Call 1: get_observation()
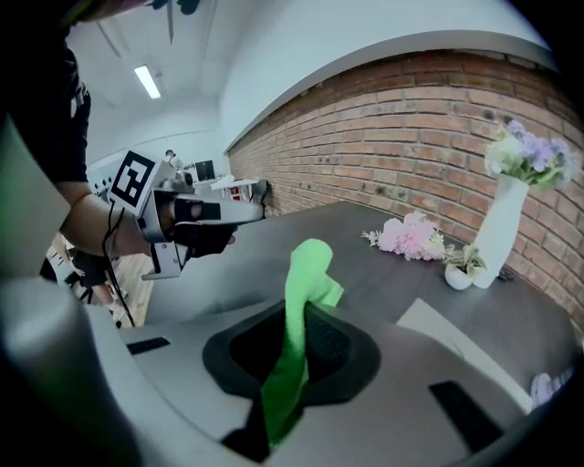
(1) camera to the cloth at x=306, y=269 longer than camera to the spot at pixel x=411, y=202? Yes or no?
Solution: no
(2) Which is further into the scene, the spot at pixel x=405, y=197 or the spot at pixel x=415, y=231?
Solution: spot at pixel x=405, y=197
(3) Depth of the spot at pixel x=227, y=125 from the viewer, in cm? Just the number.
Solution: 204.3
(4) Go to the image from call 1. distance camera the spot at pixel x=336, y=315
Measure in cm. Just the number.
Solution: 7.7
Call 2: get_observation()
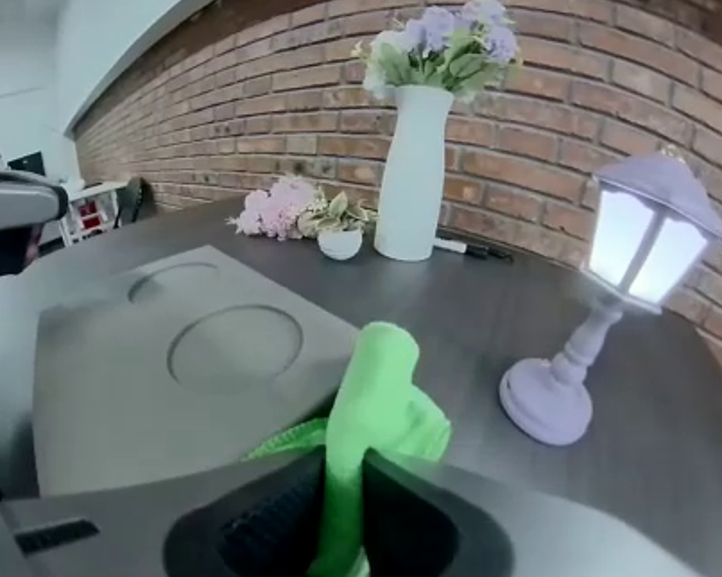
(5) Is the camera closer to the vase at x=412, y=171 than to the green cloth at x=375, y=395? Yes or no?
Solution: no
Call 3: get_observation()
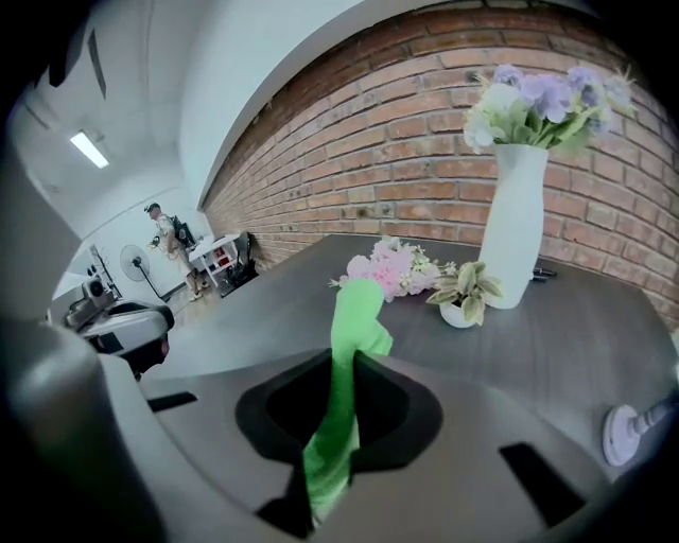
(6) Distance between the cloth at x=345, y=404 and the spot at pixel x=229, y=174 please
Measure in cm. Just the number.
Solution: 169.8
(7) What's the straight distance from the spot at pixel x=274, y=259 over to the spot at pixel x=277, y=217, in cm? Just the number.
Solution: 45.3
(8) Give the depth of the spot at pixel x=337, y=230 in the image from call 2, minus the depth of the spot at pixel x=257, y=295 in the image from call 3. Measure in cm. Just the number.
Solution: -5.2
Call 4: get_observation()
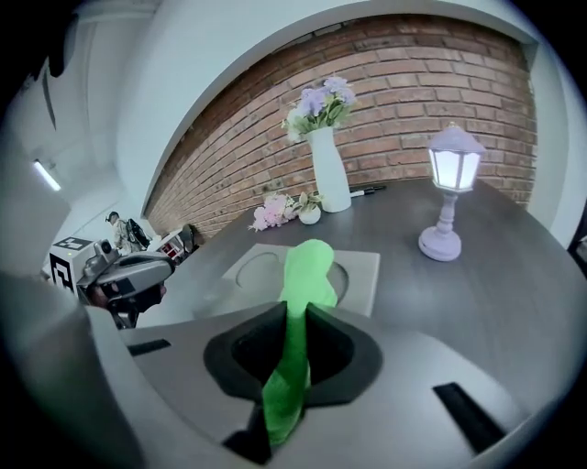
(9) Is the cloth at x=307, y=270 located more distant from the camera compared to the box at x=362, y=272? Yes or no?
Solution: no
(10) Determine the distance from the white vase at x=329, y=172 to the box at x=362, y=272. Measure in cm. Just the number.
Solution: 30.2
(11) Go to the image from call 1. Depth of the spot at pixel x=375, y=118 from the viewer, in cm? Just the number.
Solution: 43.2
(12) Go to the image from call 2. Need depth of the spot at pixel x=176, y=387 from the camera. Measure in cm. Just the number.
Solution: 10.9
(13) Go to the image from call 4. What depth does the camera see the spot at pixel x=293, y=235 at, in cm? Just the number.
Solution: 37.5
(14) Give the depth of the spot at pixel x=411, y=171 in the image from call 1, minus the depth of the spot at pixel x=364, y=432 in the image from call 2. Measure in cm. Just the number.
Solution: 30.6
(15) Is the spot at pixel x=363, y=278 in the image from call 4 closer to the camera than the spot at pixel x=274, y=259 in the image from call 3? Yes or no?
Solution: yes
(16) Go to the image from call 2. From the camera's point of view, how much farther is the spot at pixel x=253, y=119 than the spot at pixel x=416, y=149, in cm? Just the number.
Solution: 39.9
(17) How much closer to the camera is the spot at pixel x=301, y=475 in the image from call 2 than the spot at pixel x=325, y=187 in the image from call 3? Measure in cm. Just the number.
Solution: 52.3
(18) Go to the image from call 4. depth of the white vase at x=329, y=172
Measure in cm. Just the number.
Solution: 35.7
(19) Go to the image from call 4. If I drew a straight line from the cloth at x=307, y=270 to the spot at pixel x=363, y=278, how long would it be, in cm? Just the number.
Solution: 7.3
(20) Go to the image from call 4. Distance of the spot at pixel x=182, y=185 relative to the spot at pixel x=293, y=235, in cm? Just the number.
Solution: 133.3
